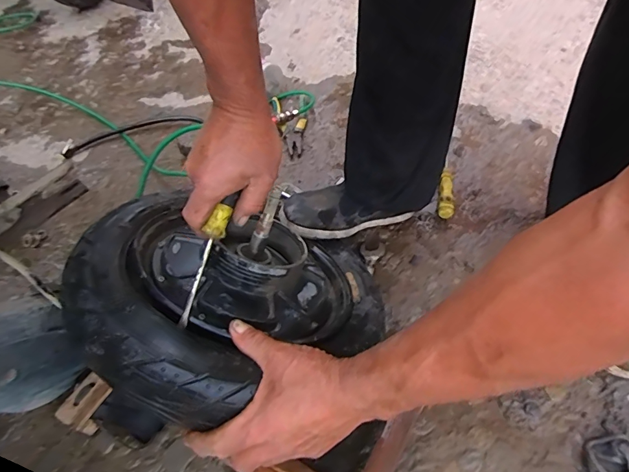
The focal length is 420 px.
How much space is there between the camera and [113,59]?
1.14 metres

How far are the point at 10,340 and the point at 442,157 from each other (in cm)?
59.1

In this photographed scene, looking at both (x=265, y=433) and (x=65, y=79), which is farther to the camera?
(x=65, y=79)

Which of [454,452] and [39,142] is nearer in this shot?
[454,452]

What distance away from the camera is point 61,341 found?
48.9cm

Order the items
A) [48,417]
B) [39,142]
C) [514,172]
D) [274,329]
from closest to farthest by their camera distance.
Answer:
[274,329], [48,417], [514,172], [39,142]

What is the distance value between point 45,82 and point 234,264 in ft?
3.23

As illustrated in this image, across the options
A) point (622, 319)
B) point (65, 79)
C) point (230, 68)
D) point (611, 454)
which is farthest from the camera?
point (65, 79)

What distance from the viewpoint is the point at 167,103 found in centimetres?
98.7

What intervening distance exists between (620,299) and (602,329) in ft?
0.06

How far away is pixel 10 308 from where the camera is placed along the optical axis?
1.403 feet

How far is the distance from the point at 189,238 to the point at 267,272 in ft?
0.41

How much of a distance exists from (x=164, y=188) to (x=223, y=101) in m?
0.52

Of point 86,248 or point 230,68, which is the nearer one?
point 230,68

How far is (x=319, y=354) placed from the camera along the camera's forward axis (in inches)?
14.30

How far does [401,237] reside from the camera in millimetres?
714

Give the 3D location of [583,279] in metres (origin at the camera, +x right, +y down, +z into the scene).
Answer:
(0.132, 0.021, 0.204)

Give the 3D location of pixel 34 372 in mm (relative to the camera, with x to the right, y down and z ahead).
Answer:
(-314, 153, 466)

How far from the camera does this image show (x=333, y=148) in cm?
85.4

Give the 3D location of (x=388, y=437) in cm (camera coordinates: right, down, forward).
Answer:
(8.2, 22.4, 46.3)

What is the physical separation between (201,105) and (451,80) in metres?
0.60

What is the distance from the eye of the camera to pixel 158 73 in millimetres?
1085

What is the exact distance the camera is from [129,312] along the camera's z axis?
38.6 centimetres
